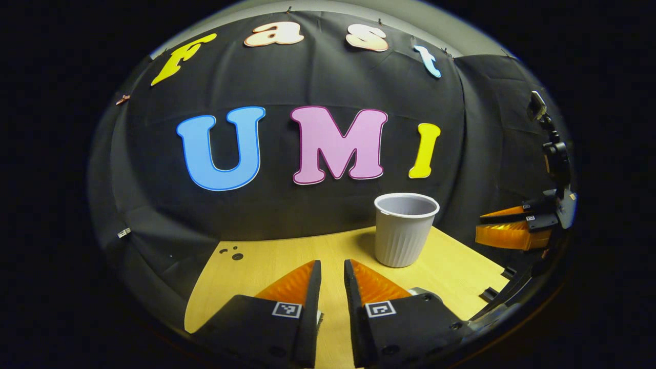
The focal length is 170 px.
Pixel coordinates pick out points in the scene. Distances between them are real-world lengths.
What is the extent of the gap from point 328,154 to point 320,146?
0.037 meters

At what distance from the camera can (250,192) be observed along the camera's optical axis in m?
0.487

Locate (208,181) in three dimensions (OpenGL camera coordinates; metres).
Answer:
(-0.370, 0.025, -0.416)

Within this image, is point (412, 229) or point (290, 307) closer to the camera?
point (290, 307)

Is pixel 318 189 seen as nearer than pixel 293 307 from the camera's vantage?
No

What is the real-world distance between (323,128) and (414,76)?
1.582 ft

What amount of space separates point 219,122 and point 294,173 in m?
0.304

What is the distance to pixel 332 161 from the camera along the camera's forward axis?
1.679 ft

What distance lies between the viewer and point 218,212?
47.9cm

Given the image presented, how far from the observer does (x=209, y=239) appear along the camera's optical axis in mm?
504

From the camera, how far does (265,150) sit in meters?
0.447

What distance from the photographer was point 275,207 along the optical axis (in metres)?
0.530

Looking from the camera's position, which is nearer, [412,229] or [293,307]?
[293,307]

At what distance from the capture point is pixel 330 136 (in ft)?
1.567

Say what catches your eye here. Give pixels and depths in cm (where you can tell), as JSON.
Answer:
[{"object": "bin", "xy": [405, 228]}, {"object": "yellow wood-grain desk", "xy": [287, 256], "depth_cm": 56.4}, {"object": "black cloth wall", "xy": [154, 205]}]

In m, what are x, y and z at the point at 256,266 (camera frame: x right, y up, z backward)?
(-0.257, -0.319, -0.493)

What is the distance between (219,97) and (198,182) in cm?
30.7

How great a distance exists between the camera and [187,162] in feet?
1.198
